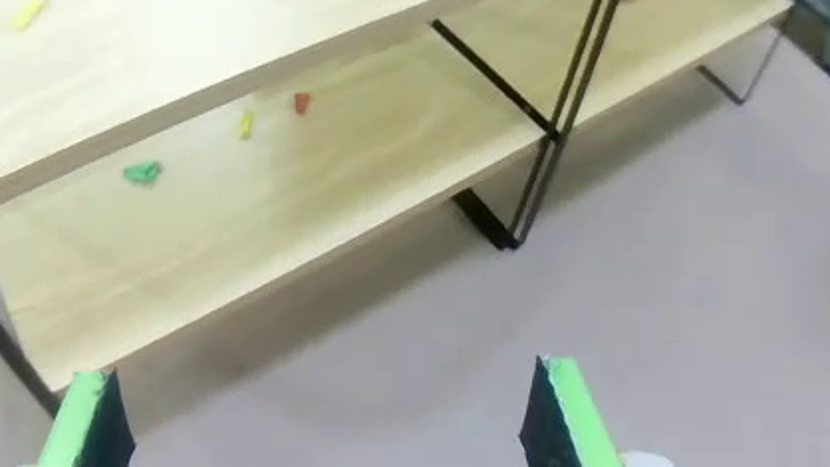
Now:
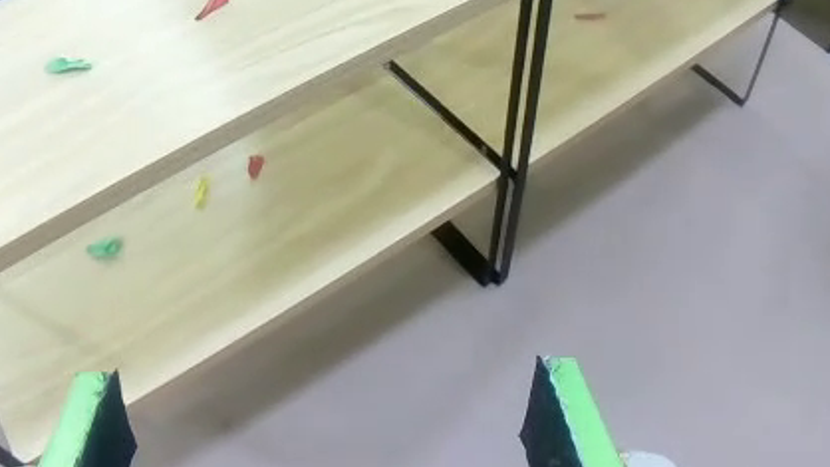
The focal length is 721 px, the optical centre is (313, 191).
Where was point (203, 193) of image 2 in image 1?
[248, 126]
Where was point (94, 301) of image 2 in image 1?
[131, 225]
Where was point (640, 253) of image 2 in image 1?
[647, 232]
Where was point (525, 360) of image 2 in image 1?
[539, 325]
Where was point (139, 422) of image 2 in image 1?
[147, 364]
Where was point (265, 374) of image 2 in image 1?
[280, 322]
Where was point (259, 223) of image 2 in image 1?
[307, 159]
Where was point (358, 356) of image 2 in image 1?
[376, 310]
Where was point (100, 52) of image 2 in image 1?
out of view
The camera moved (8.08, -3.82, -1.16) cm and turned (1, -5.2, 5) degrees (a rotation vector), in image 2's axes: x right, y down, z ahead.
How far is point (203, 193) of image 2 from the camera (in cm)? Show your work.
In image 1: (248, 126)
Lens distortion: small
Without the rotation = (248, 126) rotated by (-1, 5.2, -5) degrees = (309, 142)
Disparity in x = 309 - 203 = 106 px
Pixels from centre = 309 - 313 = -4 px
Depth = (focal length × move right - pixels from centre × move ahead) / disparity = (721 × 8.08 - (-4) × (-1.16)) / 106 = (5825.68 - 4.64) / 106 = 5821.04 / 106 = 54.9 cm
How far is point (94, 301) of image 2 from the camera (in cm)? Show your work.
In image 1: (131, 225)
Lens distortion: too large to triangulate
Depth by eye ≈ 49.9 cm
